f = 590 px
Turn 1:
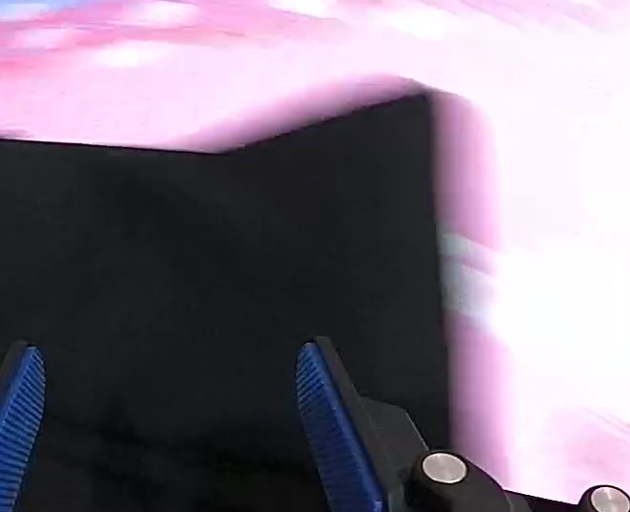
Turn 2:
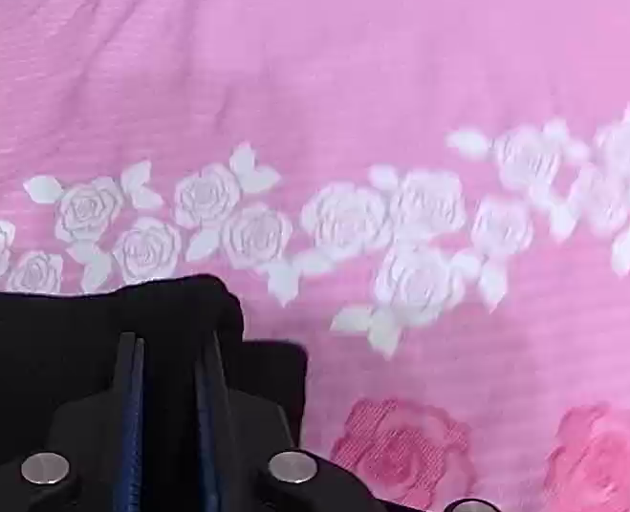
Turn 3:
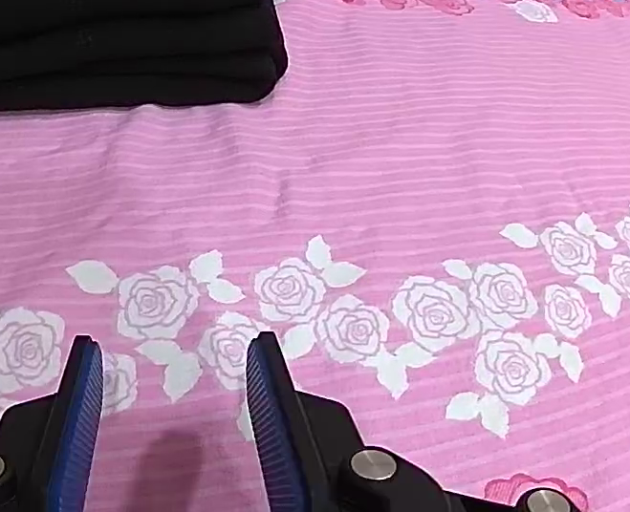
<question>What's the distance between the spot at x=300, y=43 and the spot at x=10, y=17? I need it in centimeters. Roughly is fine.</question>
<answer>14 cm</answer>
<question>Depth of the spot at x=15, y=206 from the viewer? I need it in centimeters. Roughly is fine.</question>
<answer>19 cm</answer>
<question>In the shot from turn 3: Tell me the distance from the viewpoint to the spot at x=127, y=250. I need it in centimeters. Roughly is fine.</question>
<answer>18 cm</answer>
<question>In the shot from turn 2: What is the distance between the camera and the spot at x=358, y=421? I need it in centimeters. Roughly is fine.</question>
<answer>15 cm</answer>
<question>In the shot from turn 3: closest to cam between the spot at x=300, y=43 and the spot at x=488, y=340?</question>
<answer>The spot at x=488, y=340</answer>
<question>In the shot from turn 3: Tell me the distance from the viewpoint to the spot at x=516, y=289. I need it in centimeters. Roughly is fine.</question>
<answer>19 cm</answer>
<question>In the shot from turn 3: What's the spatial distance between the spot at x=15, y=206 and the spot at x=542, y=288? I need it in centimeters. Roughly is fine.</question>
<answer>18 cm</answer>
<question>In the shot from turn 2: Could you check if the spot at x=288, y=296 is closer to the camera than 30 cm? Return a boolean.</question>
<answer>True</answer>
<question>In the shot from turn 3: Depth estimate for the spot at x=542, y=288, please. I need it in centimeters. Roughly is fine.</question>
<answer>20 cm</answer>
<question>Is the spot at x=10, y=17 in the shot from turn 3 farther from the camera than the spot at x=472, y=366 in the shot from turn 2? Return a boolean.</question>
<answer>True</answer>
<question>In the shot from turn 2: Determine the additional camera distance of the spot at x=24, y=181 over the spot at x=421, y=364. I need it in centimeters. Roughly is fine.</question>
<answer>4 cm</answer>
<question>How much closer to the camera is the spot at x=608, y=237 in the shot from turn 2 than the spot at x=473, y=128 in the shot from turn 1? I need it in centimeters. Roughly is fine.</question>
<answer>11 cm</answer>
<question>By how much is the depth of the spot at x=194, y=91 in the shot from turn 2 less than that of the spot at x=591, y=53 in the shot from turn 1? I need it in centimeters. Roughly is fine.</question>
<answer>11 cm</answer>
